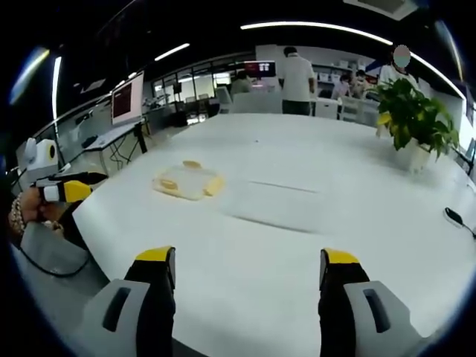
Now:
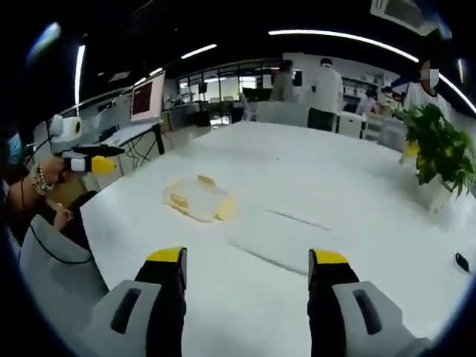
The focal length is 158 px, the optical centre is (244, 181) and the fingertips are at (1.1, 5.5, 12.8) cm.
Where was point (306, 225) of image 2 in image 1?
[291, 191]
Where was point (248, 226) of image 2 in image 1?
[237, 197]
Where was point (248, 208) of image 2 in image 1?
[234, 183]
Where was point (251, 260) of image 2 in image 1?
[245, 225]
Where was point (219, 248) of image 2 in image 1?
[211, 219]
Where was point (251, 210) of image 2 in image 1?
[238, 183]
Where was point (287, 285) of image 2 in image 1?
[284, 243]
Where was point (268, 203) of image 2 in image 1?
[253, 176]
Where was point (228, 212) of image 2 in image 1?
[217, 188]
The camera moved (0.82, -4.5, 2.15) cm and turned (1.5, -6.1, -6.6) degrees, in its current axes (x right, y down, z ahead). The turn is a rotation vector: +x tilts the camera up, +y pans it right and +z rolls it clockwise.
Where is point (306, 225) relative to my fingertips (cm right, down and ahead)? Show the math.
Match in image 1: (291, 191)
Lens distortion: too large to triangulate
Estimated depth ≈ 28.3 cm
Right of the camera ≈ 12.1 cm
Down from the camera ≈ 8.7 cm
From the fingertips = (right, down, depth) - fingertips = (12.1, 8.7, 28.3) - (1.1, 5.5, 12.8) = (11.0, 3.2, 15.5) cm
Between the fingers? no
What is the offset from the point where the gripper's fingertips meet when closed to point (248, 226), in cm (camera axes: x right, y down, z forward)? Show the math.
Match in image 1: (237, 197)
Lens distortion: small
Corrected for the turn = (237, 197) rotated by (-1.5, 6.1, 6.6) degrees = (252, 201)
Disparity in y = 201 - 226 = -25 px
Pixels from centre = 201 - 181 = 20 px
Depth = (focal length · move down - pixels from centre · move ahead) / disparity = (158 · (-4.5) - 20 · 2.15) / (-25) = (-711 - 43) / (-25) = -754 / (-25) = 30.2 cm
Right of the camera ≈ 0.8 cm
Down from the camera ≈ 8.9 cm
From the fingertips = (right, down, depth) - fingertips = (0.8, 8.9, 30.2) - (1.1, 5.5, 12.8) = (-0.3, 3.4, 17.4) cm
Between the fingers? no
